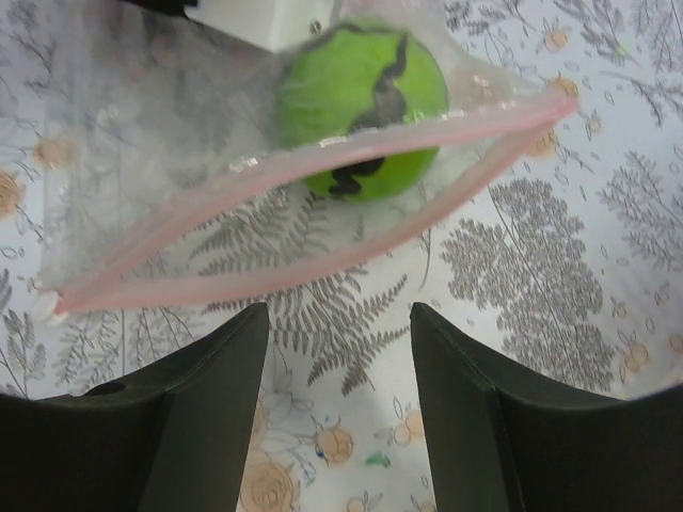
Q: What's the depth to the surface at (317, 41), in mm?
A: about 191 millimeters
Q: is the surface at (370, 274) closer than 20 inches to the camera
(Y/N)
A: Y
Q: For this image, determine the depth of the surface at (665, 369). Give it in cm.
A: about 23.1 centimeters
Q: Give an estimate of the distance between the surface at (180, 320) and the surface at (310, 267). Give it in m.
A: about 0.073 meters
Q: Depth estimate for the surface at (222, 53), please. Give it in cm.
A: about 25.1 centimeters
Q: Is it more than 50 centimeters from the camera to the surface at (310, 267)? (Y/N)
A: N
